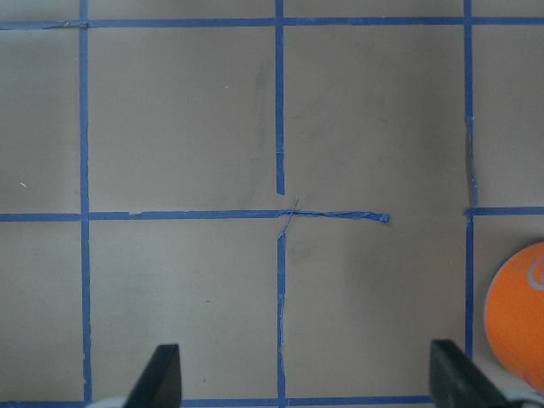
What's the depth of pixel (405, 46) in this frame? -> 20.1 inches
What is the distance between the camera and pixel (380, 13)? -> 20.1 inches
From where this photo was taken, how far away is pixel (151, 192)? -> 20.1 inches
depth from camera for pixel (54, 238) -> 20.1 inches
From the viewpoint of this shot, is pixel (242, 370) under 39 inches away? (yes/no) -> yes
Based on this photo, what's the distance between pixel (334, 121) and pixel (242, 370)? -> 13.2 inches
